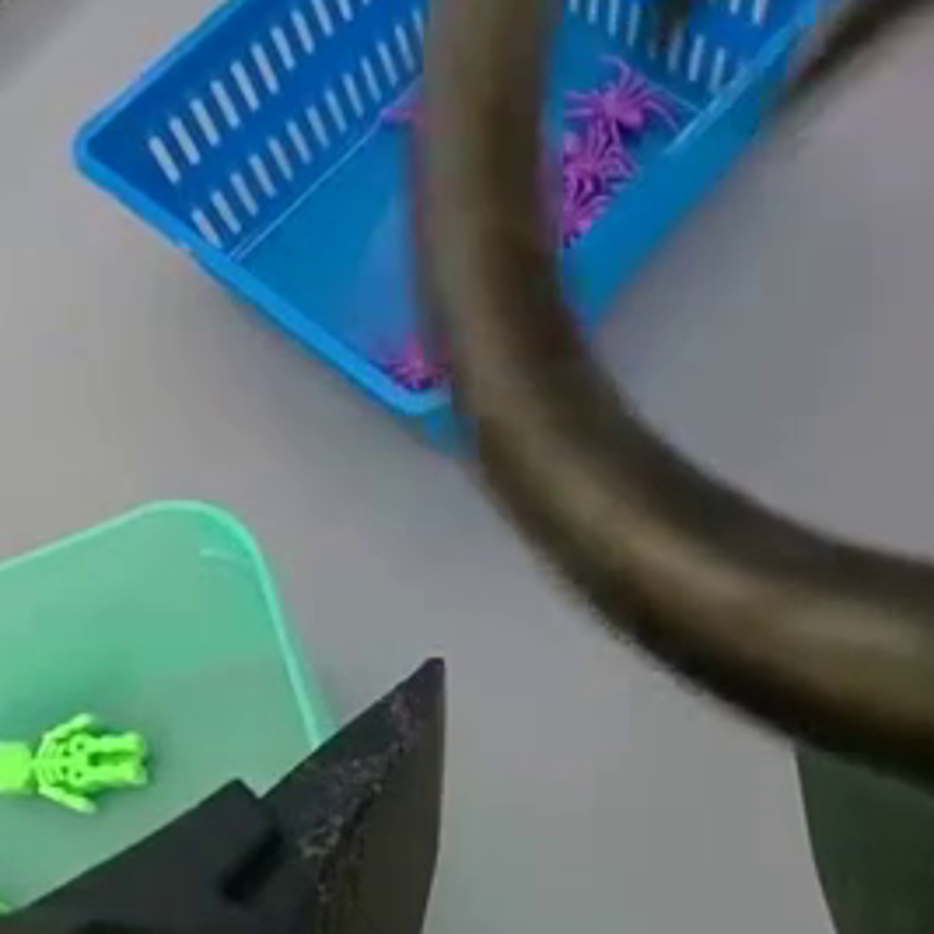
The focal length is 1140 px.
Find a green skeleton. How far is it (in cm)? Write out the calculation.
Location: (85, 760)
Edges: (53, 731), (79, 810)
Apparent size = √((79 − 53)² + (810 − 731)²) = 83 px
Actual size ≈ 1.8 cm
Distance from the camera = focal length × actual size / apparent size = 1140 × 1.8 / 83 = 24.7 cm
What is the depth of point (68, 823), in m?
0.25
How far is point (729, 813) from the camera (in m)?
0.24
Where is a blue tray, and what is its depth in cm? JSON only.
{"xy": [243, 148], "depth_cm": 28.8}
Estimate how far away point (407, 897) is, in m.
0.08
